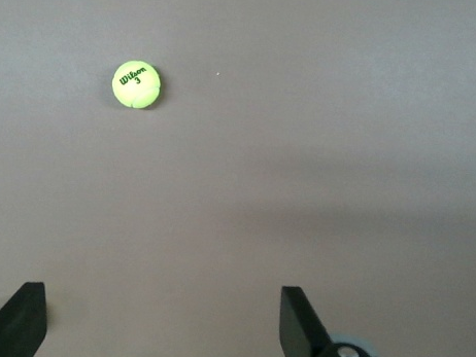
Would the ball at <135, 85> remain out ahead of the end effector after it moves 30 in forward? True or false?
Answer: false
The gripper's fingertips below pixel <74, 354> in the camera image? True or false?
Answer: false
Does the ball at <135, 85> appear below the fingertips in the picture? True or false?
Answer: false
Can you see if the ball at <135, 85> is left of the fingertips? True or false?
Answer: true
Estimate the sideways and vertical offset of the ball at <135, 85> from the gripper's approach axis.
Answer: left by 2.6 in, up by 5.0 in
